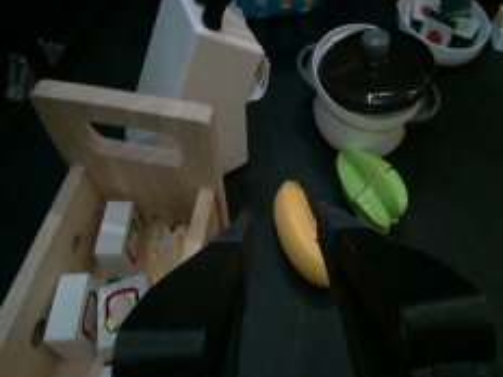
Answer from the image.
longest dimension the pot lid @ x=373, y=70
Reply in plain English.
Around 102mm, longest side.
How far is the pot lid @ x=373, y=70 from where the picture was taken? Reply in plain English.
Its depth is about 298mm.
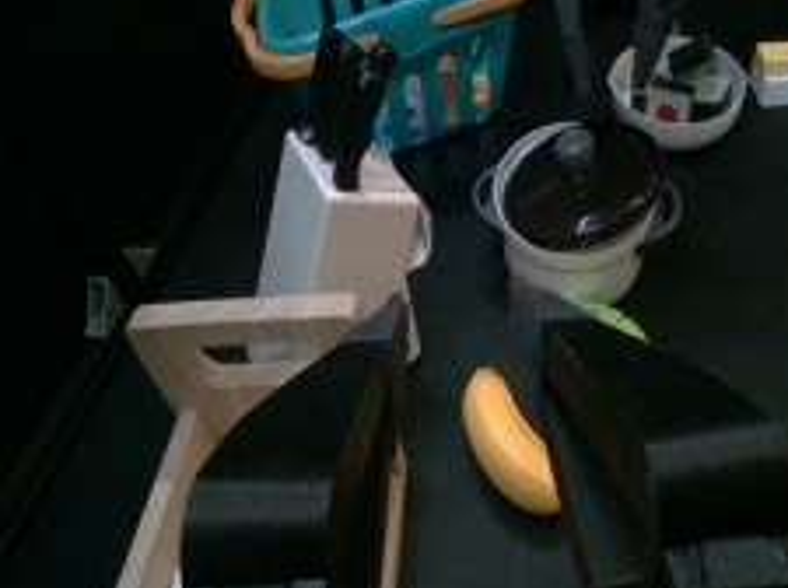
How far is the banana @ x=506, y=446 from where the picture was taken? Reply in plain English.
Its depth is about 295mm.
